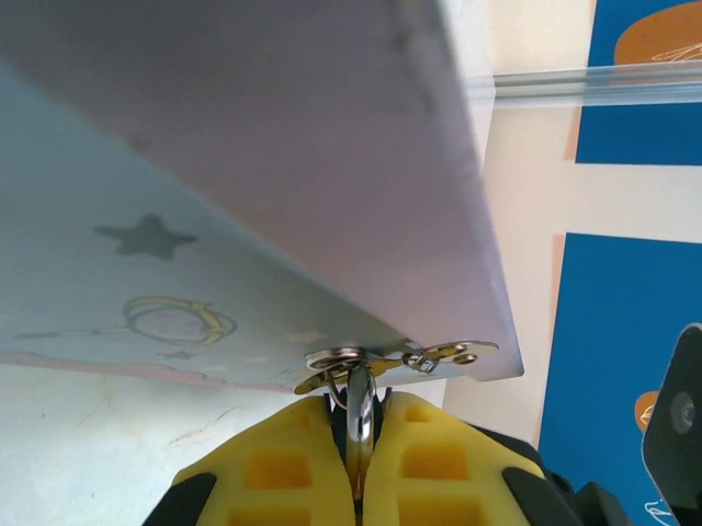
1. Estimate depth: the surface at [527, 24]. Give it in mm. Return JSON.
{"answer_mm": 585}
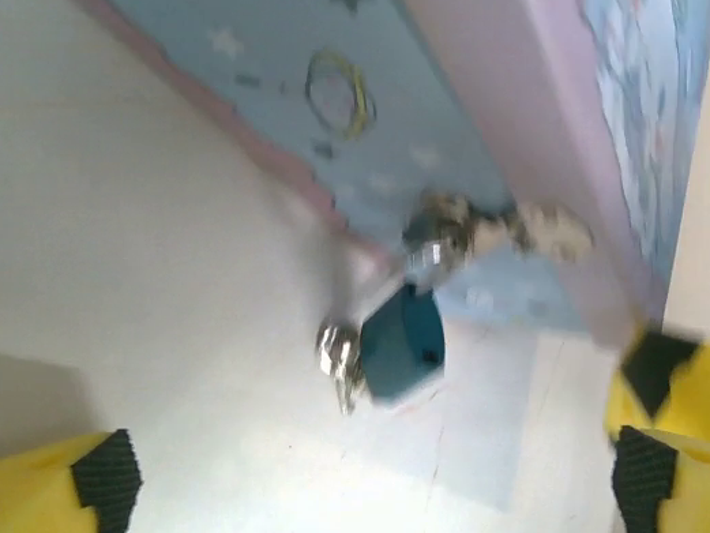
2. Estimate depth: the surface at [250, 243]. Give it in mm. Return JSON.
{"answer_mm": 125}
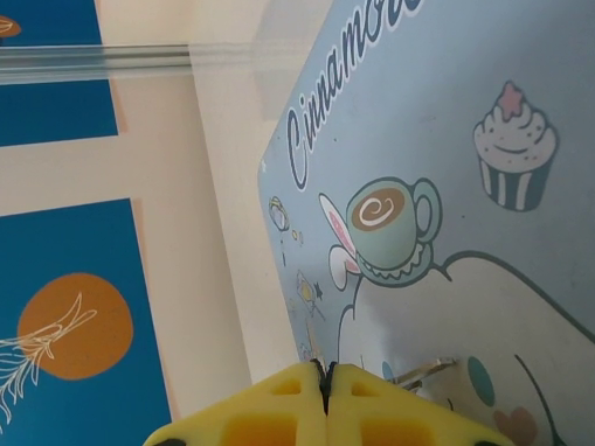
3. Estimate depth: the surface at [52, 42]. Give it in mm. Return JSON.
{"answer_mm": 728}
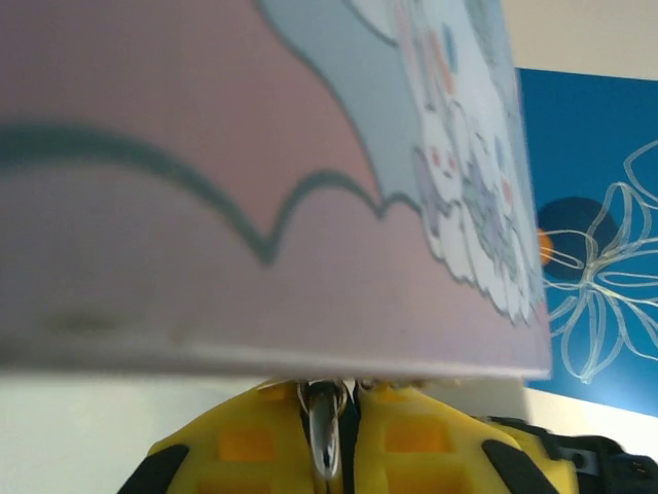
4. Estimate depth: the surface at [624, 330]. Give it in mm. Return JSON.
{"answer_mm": 520}
